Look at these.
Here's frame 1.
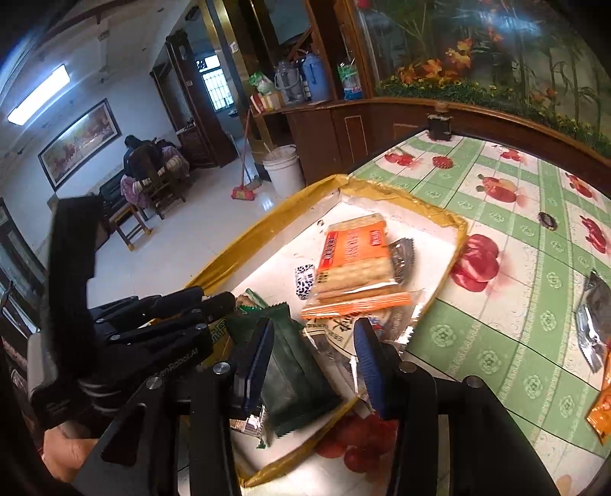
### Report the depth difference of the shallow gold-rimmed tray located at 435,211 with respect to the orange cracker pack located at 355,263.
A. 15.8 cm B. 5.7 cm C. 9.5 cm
B

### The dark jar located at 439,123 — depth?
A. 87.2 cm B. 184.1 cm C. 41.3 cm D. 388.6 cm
C

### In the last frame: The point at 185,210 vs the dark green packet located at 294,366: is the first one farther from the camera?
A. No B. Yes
B

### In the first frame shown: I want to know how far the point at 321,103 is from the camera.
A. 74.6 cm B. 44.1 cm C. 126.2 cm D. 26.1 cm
C

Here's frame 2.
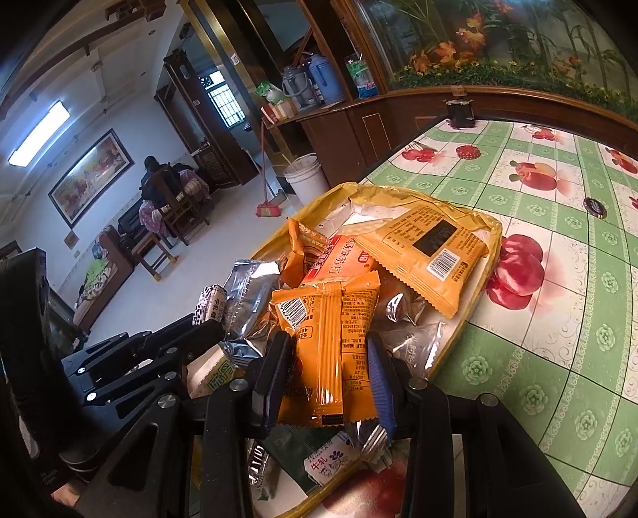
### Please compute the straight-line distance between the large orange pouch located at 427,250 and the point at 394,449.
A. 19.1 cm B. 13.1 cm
B

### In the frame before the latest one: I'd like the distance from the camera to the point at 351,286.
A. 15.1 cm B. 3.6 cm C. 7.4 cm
A

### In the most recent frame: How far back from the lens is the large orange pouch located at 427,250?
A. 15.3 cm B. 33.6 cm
A

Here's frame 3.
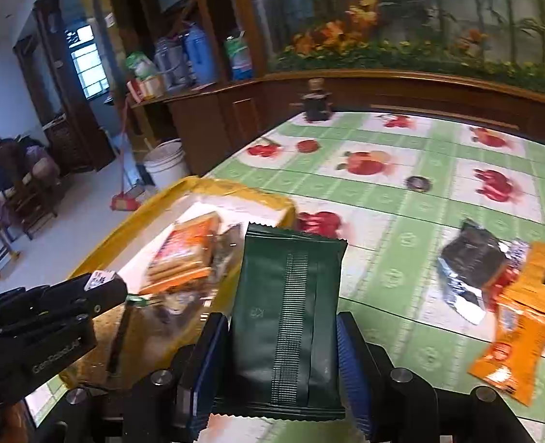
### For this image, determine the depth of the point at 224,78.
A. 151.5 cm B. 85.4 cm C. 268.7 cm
A

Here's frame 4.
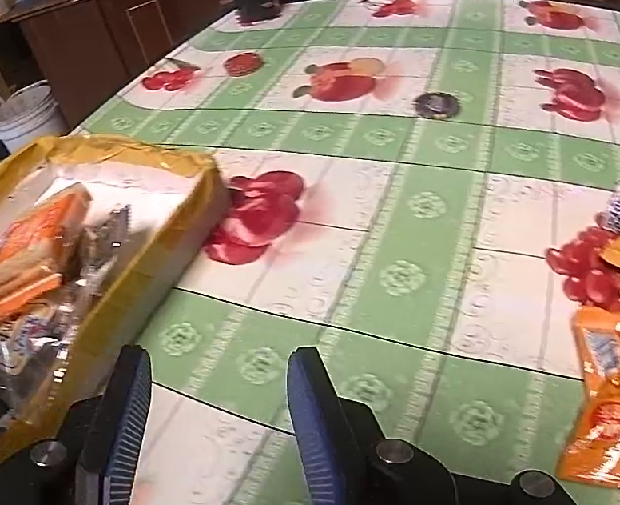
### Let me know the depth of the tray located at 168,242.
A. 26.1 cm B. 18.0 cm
A

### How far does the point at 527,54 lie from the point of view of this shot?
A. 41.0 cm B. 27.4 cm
A

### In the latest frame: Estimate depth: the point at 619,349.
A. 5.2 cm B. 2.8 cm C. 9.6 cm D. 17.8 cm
D

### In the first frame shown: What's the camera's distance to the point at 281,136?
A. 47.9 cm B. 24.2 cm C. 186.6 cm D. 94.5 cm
C

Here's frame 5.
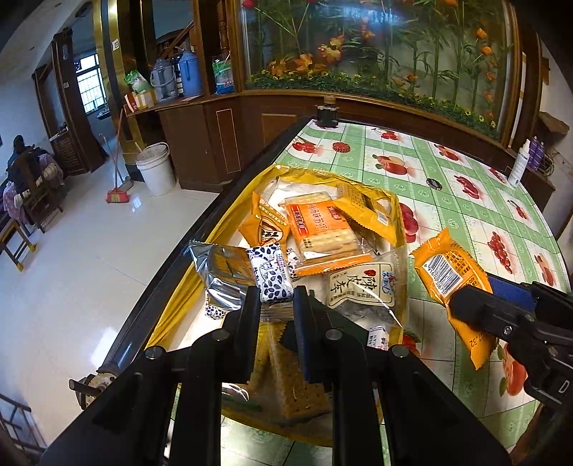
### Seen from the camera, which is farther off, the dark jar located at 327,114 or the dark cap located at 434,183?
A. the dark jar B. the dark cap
A

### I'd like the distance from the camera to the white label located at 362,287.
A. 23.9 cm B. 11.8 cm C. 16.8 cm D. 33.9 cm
C

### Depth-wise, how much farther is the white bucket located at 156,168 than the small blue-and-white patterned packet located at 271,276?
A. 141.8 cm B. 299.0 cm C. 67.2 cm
A

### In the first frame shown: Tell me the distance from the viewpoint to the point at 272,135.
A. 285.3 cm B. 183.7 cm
B

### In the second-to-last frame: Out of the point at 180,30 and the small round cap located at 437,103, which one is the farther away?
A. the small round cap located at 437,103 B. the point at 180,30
B

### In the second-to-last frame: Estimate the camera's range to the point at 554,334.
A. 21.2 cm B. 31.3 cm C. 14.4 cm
A

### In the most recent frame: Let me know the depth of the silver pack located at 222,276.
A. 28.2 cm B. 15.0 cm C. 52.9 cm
B

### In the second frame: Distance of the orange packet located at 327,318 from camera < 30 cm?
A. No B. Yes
B

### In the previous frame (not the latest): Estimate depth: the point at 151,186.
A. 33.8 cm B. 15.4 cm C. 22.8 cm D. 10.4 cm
A

